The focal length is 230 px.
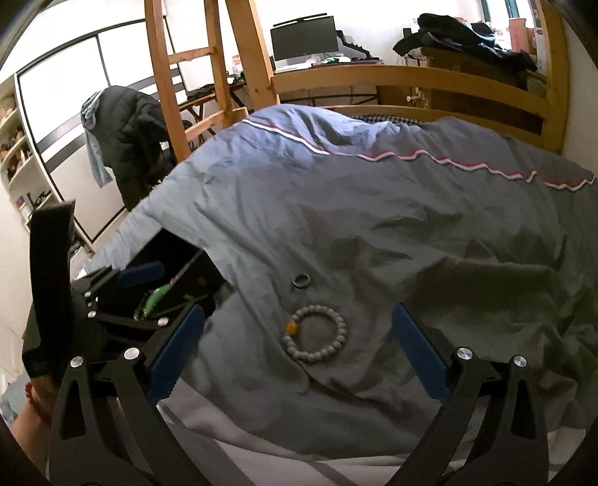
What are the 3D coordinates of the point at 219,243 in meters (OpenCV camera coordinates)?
(-0.124, 0.002, 0.348)

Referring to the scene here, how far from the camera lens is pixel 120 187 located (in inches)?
43.39

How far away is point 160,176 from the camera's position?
1.300m

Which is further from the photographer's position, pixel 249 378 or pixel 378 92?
pixel 378 92

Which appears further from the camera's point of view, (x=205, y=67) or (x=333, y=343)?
(x=205, y=67)

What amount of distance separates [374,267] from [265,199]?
0.224m

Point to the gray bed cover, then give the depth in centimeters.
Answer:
[374, 209], 31.0 centimeters

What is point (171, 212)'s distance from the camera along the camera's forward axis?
15.53 inches

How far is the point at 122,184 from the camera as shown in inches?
43.01

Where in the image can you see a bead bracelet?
(316, 334)

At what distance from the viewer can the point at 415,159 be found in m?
0.370

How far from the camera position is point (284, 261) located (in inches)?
11.70

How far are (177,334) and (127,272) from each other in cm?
15.5

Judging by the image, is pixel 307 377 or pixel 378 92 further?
pixel 378 92

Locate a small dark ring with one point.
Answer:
[301,279]

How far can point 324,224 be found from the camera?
310 mm

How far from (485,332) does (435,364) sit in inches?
7.25

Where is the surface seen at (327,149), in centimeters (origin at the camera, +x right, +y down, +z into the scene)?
(6.5, -20.6, 48.7)

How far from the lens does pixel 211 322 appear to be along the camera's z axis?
25.9 cm

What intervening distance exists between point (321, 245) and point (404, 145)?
0.976 feet
